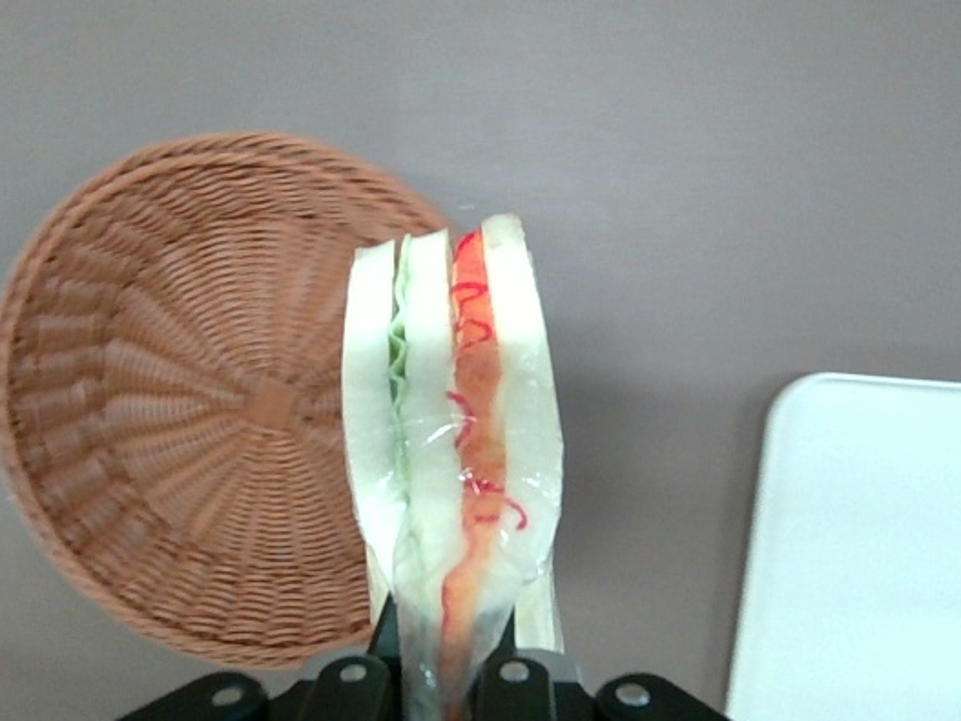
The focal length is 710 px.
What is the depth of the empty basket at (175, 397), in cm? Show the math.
Physical size ~ 28.1 cm
Opposite edges: (151, 636), (245, 133)
Size in pixels = sqrt((245 - 151)**2 + (636 - 133)**2) = 512 px
Depth = focal length * physical size / size in pixels = 710 * 28.1 / 512 = 39.0 cm
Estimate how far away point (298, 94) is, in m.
0.400
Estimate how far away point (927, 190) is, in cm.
40.0
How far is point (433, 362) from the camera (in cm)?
15.5
